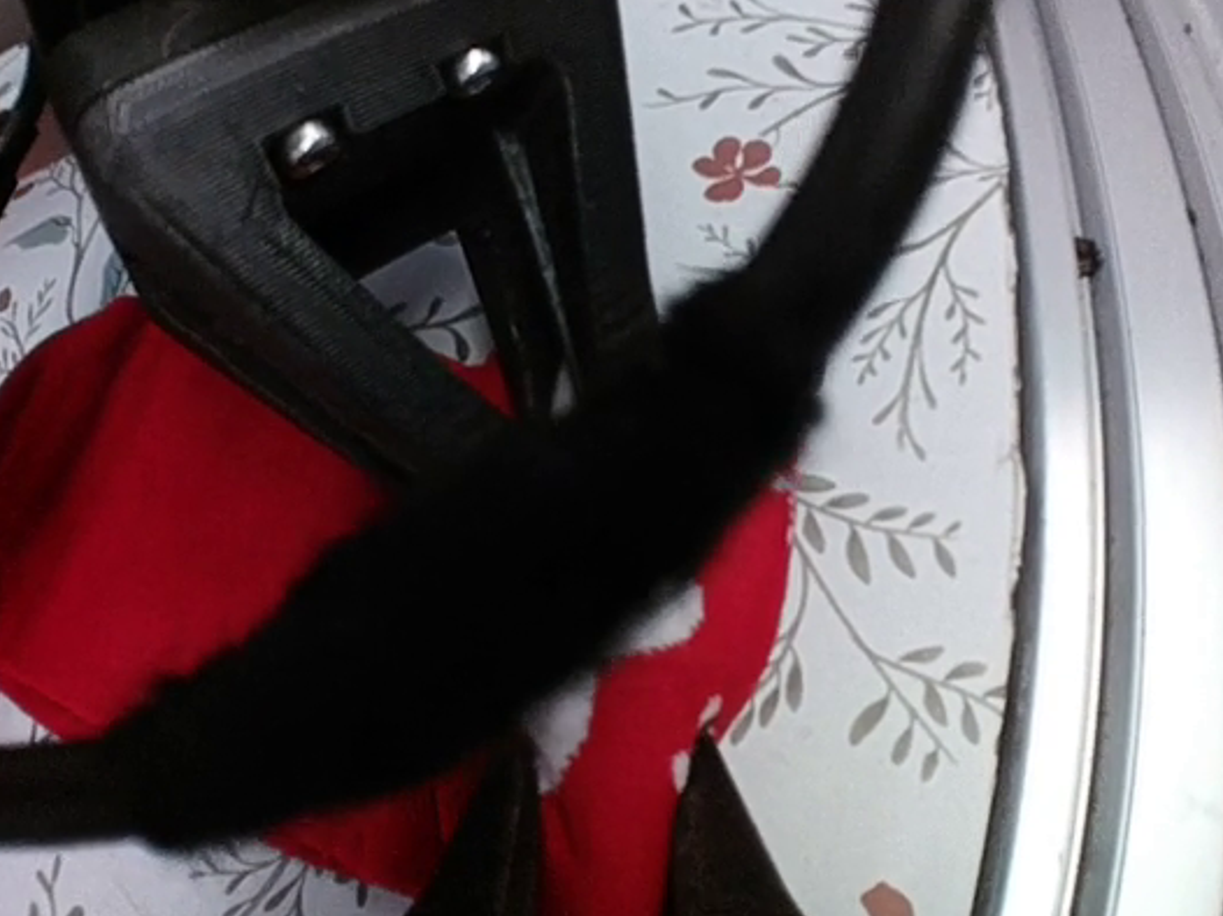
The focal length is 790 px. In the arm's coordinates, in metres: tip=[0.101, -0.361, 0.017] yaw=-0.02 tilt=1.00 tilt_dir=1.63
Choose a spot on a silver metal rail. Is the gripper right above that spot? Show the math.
Silver metal rail: at (1138, 426)
Spot straight below the gripper: (617, 769)
Error right in the image ~ 0.091 m
Error up in the image ~ 0.048 m
Image right, in the arm's axes = (cos(yaw), sin(yaw)) = (cos(-0.02), sin(-0.02)) = (1.000, -0.020)
Image up, in the arm's axes = (-sin(yaw), cos(yaw)) = (0.020, 1.000)
Move = error right * image right + error up * image up = 0.091 * (1.000, -0.020) + 0.048 * (0.020, 1.000) = (0.092, 0.046) m
Target = tip + move = (0.101, -0.361) + (0.092, 0.046) = (0.193, -0.315) m
Length of the move = sqrt(0.092**2 + 0.046**2) = 0.103 m
Lined up (within 0.02 m)? 0.103 >= 0.02, so no
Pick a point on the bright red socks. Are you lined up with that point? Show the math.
Bright red socks: at (147, 540)
Spot straight below the gripper: (617, 769)
Error right in the image ~ -0.087 m
Error up in the image ~ 0.034 m
Image right, in the arm's axes = (cos(yaw), sin(yaw)) = (cos(-0.02), sin(-0.02)) = (1.000, -0.020)
Image up, in the arm's axes = (-sin(yaw), cos(yaw)) = (0.020, 1.000)
Move = error right * image right + error up * image up = -0.087 * (1.000, -0.020) + 0.034 * (0.020, 1.000) = (-0.086, 0.036) m
Target = tip + move = (0.101, -0.361) + (-0.086, 0.036) = (0.015, -0.325) m
Length of the move = sqrt((-0.086)**2 + 0.036**2) = 0.093 m
Lined up (within 0.02 m)? 0.093 >= 0.02, so no
